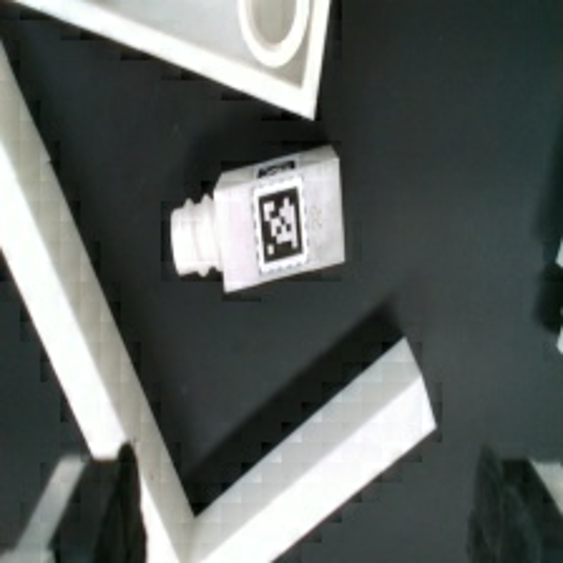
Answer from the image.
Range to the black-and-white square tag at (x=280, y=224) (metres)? 0.198 m
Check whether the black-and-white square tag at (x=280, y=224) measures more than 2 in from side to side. nope
